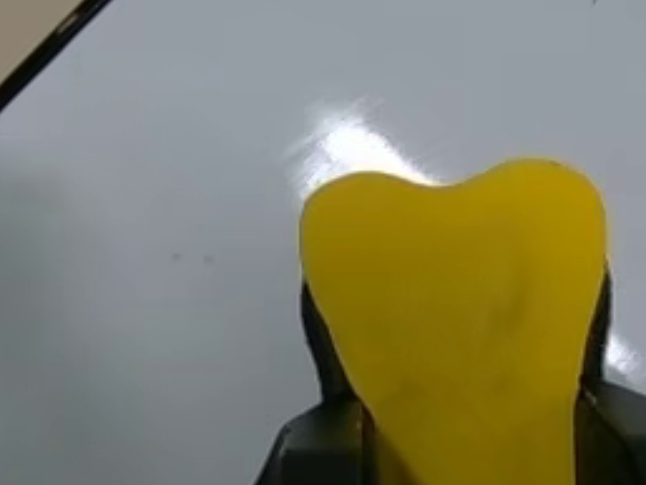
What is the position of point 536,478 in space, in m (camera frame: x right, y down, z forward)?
(0.021, 0.023, 0.094)

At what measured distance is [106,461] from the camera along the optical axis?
15.0 cm

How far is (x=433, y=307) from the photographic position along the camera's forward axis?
9.8 cm

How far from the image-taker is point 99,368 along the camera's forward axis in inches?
6.13

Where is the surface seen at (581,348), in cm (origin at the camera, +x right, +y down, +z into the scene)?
(2.6, 1.1, 9.7)

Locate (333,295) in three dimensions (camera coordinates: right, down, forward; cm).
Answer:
(0.1, 0.5, 10.0)

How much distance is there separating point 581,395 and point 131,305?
86 millimetres

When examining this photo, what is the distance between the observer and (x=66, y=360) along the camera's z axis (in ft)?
0.52

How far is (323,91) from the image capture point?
0.16 metres

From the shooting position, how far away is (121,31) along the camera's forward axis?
0.17 metres

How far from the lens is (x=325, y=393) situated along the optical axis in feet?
0.34

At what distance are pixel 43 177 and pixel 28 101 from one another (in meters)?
0.01

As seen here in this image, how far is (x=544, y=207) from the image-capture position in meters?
0.10

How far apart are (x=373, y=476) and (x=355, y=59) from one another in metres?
0.09

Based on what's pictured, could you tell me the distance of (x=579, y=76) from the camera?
0.15m
